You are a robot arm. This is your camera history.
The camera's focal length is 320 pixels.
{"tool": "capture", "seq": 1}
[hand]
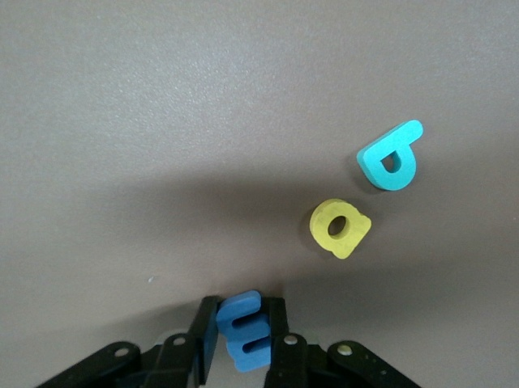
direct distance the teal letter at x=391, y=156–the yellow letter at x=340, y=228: 4.3 centimeters
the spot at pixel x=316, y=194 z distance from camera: 15.2 centimeters
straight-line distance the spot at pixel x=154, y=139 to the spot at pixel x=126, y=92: 2.3 centimeters
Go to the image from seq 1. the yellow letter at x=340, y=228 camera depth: 15.5 centimeters
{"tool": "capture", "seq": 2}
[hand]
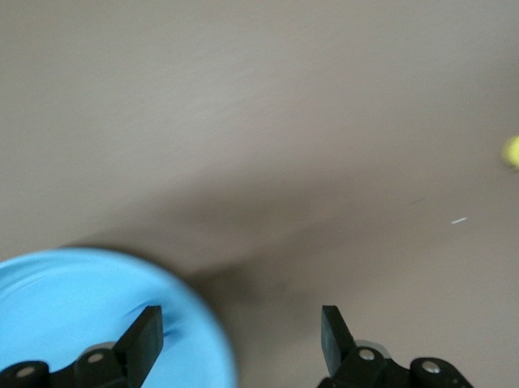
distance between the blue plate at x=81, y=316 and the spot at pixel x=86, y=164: 10.2 centimeters
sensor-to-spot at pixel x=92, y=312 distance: 21.0 centimeters
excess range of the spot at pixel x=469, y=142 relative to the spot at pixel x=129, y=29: 4.1 centimeters
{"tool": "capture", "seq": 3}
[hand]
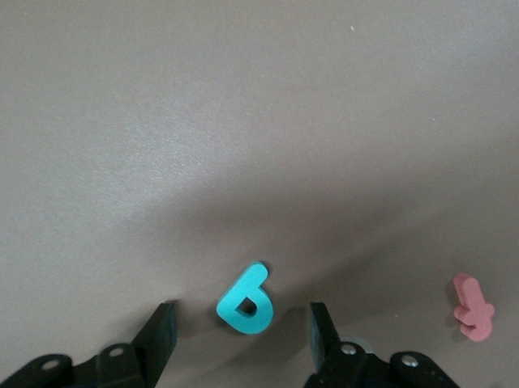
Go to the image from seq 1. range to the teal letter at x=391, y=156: 15.1 centimeters
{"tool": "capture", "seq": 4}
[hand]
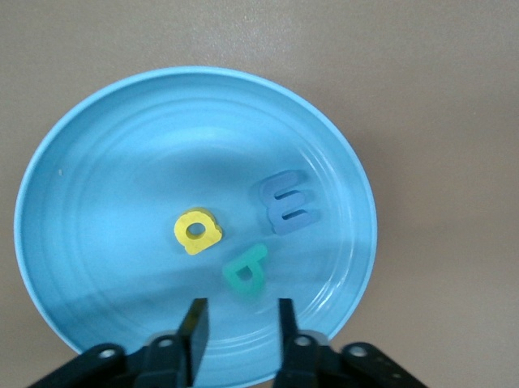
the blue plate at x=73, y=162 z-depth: 16.3 centimeters
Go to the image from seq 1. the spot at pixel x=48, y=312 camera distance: 15.0 centimeters
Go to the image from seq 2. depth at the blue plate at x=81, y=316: 21.0 centimeters
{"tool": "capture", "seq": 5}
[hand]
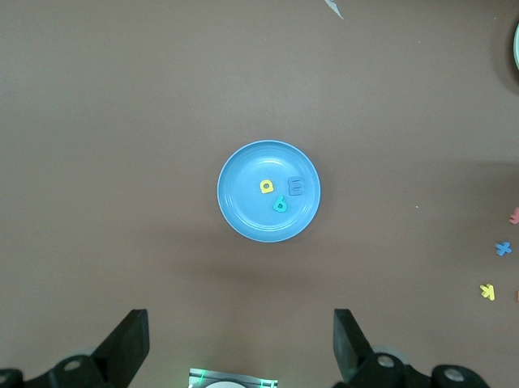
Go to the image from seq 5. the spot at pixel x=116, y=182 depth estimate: 63.2 centimeters
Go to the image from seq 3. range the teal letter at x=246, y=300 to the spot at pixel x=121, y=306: 6.1 centimeters
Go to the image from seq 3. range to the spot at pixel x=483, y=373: 16.9 centimeters
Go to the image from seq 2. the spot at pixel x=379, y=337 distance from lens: 25.1 centimeters
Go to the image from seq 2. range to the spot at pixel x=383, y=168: 23.3 centimeters
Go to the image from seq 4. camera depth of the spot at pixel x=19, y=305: 19.9 centimeters
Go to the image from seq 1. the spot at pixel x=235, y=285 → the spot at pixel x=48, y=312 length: 9.1 centimeters
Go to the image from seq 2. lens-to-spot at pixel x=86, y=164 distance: 20.5 centimeters
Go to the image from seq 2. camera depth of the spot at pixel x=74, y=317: 20.9 centimeters
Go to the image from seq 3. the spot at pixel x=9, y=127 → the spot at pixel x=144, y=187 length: 6.8 centimeters
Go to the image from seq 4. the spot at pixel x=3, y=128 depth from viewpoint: 17.0 centimeters
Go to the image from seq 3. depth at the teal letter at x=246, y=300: 15.6 centimeters
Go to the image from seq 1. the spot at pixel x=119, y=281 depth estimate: 15.1 centimeters
